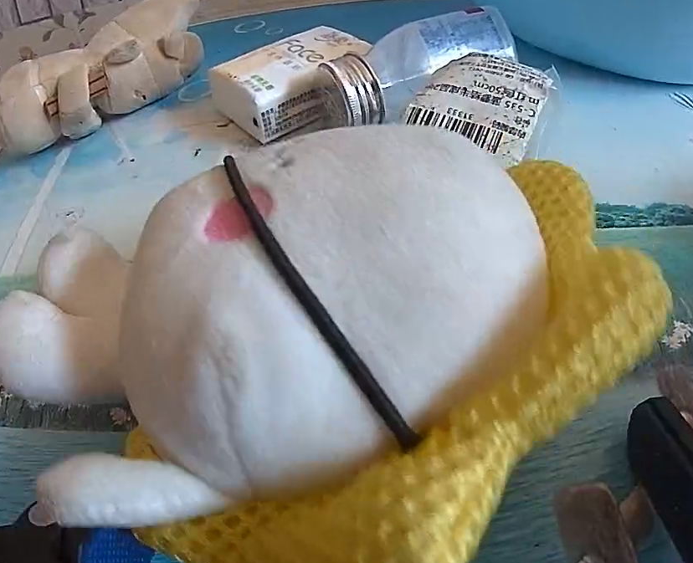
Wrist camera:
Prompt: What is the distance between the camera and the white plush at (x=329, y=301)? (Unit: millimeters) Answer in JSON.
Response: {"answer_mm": 74}

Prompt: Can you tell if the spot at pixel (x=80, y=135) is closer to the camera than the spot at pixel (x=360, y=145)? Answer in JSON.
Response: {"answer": false}

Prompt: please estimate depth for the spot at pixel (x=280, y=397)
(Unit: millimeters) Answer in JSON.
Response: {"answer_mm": 71}

